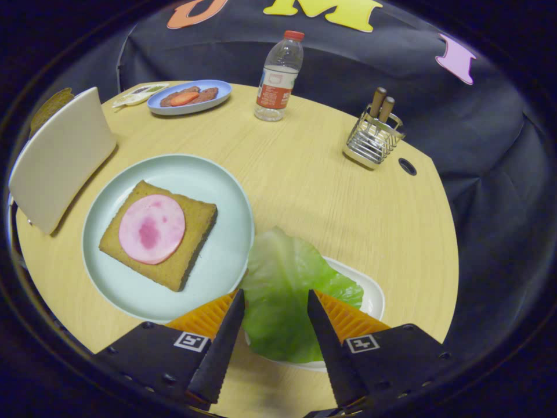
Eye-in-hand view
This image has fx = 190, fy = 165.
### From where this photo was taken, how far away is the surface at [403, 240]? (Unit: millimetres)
236

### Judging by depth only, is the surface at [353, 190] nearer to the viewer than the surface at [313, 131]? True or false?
True

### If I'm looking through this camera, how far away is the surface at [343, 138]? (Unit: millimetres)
356

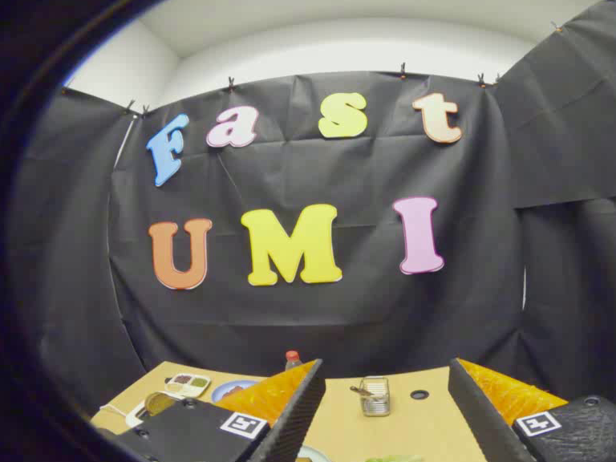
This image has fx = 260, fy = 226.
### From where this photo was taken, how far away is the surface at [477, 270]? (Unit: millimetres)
785

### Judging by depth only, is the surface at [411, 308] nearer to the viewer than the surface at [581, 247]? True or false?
False

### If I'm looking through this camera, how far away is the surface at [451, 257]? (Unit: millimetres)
837

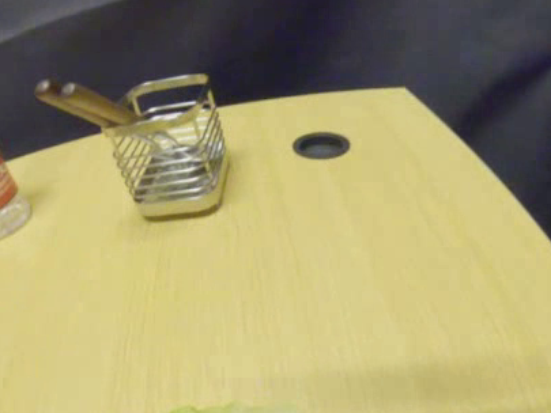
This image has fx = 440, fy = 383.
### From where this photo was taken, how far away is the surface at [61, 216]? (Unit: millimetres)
402

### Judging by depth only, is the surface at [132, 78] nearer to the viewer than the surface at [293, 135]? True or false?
False

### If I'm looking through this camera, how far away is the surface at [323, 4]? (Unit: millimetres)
614

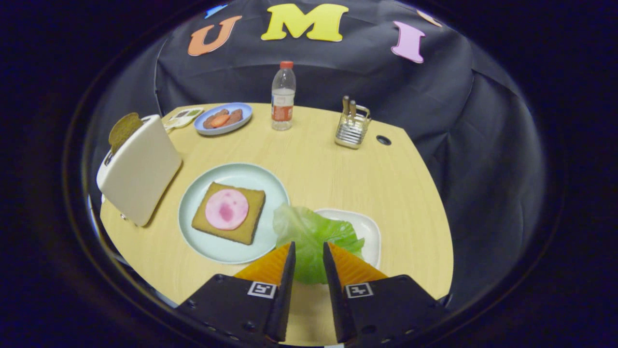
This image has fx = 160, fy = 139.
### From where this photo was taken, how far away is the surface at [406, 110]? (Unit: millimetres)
619

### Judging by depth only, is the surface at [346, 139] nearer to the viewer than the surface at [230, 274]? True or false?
False

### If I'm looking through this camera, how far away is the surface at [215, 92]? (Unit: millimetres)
552

